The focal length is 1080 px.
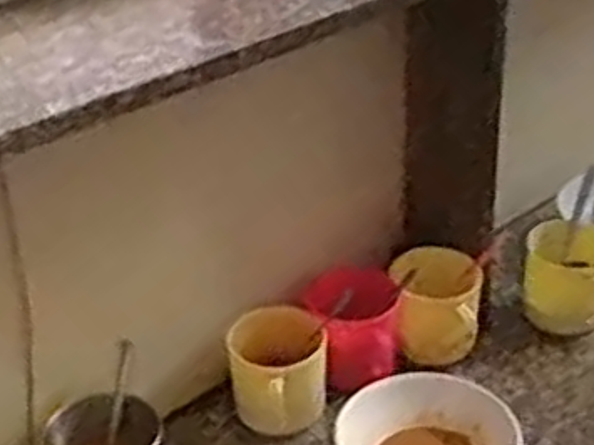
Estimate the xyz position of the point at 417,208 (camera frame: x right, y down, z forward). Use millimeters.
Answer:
(133, -15, 1191)

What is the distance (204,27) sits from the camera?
0.82 meters

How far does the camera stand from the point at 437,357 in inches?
45.44

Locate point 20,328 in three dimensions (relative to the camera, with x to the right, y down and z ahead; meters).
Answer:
(-0.242, 0.094, 0.961)

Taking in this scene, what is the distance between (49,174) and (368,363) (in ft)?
1.21

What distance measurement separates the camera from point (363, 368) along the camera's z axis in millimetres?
1081

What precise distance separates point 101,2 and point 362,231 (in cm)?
44.1

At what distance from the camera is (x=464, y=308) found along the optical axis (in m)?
1.14

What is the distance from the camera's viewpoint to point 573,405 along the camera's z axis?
42.55 inches

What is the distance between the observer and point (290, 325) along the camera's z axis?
1.05 m

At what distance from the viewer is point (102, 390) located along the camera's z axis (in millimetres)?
988

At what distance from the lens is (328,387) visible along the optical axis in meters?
1.08

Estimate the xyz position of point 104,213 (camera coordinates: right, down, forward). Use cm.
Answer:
(-17.0, -0.7, 97.1)

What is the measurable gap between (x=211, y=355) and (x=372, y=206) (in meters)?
0.25

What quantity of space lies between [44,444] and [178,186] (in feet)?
0.87

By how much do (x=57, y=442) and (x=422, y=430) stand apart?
0.34m

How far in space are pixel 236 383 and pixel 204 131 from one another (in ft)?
0.85

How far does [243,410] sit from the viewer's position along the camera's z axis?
3.542ft
